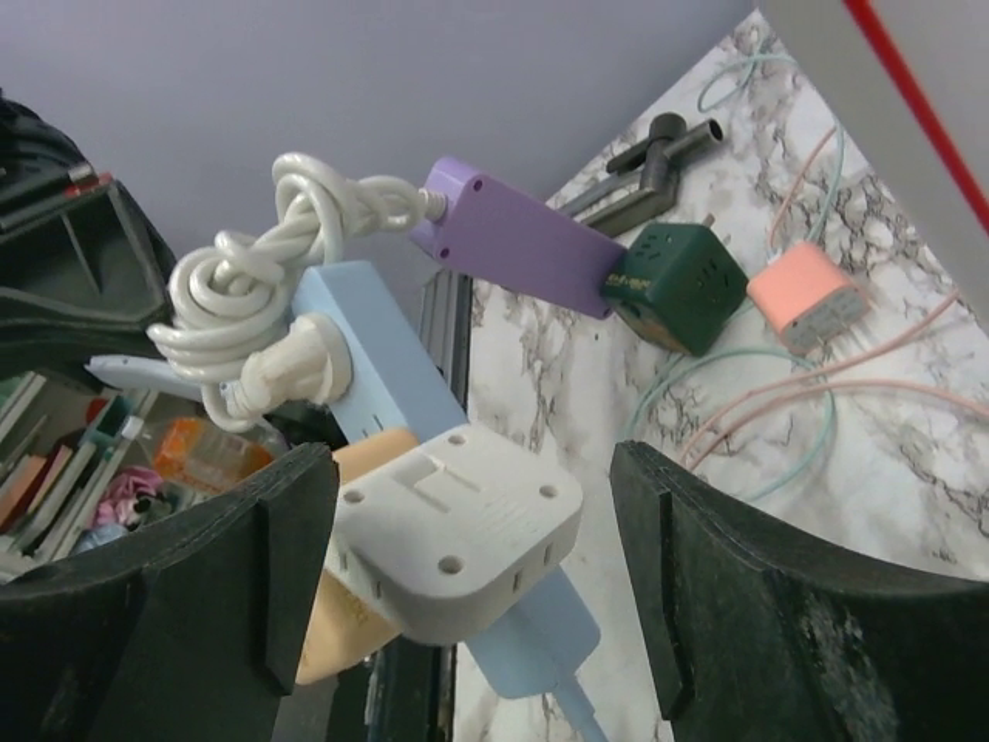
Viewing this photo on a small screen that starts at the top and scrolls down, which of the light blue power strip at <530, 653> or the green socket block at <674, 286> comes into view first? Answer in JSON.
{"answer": "the green socket block"}
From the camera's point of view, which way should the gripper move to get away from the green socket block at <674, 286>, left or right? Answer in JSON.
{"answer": "left"}
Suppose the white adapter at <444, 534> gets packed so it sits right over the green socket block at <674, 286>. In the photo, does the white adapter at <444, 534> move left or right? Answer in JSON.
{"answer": "right"}
